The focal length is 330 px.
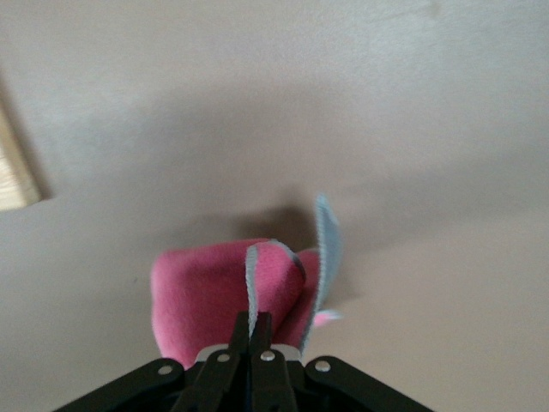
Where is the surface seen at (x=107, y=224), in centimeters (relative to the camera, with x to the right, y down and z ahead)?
(-15.1, 1.5, 29.5)

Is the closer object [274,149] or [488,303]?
[274,149]

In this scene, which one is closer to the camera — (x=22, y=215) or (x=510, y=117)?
(x=510, y=117)

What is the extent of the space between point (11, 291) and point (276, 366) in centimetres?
34.8

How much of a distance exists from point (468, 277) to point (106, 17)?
1.156 feet

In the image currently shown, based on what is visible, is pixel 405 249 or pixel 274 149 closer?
pixel 274 149

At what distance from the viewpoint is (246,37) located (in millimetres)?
232

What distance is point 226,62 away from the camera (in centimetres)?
23.9

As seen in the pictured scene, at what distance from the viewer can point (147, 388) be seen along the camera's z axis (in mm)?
99

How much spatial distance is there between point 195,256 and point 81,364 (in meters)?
0.272

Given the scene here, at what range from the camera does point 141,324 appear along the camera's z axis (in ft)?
1.092

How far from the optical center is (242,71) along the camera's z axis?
0.788ft

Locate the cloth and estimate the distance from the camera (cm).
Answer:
[205,300], 17.8 cm

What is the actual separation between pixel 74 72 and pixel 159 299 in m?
0.189

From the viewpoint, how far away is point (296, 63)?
0.773 feet

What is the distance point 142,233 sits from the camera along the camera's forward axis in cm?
29.5

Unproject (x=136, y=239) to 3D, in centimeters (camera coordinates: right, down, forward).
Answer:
(-12.6, 2.9, 29.8)

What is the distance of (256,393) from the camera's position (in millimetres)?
90
